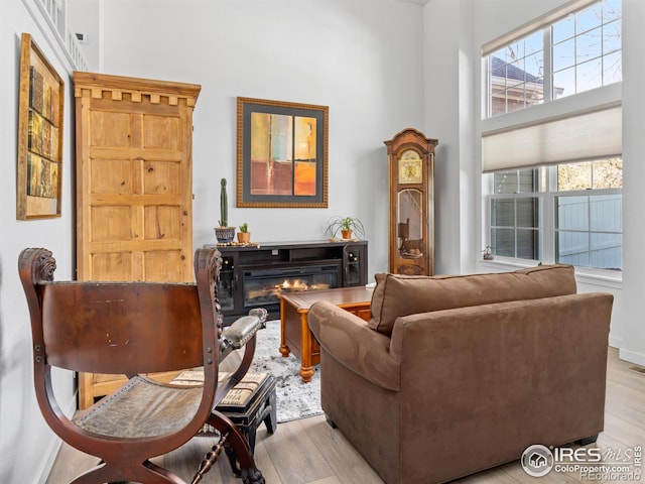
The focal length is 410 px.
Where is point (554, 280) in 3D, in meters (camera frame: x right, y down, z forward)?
(1.11, 0.19, 1.94)

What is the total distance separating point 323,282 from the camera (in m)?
4.83

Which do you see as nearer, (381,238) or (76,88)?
(76,88)

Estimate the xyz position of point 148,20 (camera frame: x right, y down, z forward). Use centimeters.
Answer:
(-189, -241, 442)

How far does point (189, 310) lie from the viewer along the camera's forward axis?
1.16 metres

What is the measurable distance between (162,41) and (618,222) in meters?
4.98

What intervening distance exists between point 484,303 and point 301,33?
4546mm

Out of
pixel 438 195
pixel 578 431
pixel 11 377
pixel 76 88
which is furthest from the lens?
pixel 438 195

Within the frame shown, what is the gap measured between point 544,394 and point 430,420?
24.1 inches

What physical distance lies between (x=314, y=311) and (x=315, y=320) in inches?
2.3

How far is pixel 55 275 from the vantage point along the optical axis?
6.79ft

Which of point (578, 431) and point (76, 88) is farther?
point (76, 88)

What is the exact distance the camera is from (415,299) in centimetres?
165

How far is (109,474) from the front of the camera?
49.8 inches

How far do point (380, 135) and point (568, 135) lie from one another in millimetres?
2302

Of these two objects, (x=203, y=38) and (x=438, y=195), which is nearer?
(x=203, y=38)

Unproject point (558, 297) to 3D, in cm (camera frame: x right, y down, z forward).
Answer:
(107, 25, 185)

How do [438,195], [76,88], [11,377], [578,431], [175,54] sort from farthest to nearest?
[438,195]
[175,54]
[76,88]
[578,431]
[11,377]

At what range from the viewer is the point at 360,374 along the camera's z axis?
1.75 metres

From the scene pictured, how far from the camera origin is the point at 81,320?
45.3 inches

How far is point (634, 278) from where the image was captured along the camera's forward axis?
10.6 ft

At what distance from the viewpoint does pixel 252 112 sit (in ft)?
15.9

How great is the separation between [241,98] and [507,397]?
4232mm
